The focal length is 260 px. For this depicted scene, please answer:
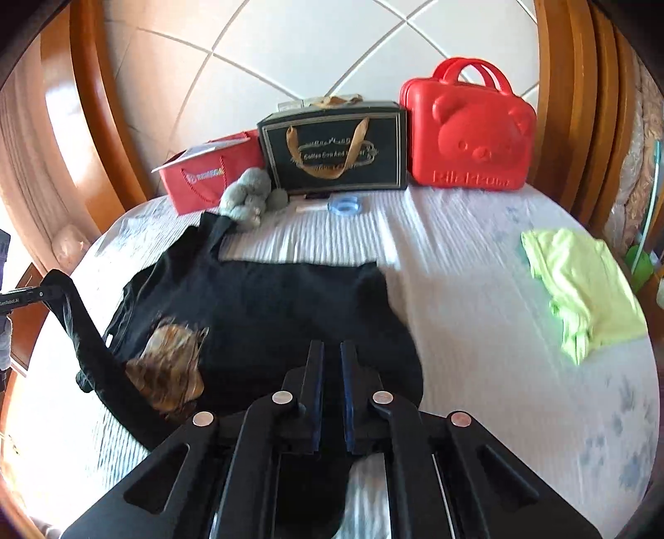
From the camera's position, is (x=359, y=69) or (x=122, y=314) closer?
(x=122, y=314)

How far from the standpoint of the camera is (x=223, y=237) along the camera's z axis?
42.6 cm

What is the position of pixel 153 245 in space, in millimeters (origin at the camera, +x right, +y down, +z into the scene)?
(-424, -87, 505)

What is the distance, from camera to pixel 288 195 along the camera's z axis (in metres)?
0.527

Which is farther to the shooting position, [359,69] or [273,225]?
[359,69]

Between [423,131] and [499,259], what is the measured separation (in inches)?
10.54

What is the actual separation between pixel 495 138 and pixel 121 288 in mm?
824

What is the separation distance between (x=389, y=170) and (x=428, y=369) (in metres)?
0.390

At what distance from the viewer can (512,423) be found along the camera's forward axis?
18.7 centimetres

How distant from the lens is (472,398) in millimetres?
219

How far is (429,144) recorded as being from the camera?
16.17 inches

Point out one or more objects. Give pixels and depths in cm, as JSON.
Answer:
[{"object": "black T-shirt", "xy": [282, 307], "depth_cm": 32.5}, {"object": "bedspread", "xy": [477, 290], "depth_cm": 31.1}, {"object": "red bear case", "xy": [469, 125], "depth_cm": 35.7}]

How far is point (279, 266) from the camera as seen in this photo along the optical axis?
37.8 centimetres

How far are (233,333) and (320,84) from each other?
0.731 meters

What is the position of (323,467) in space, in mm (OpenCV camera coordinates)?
(-6, 173, 193)

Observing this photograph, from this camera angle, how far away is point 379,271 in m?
0.311

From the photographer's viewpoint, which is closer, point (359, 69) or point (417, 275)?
point (417, 275)

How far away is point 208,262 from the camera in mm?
406
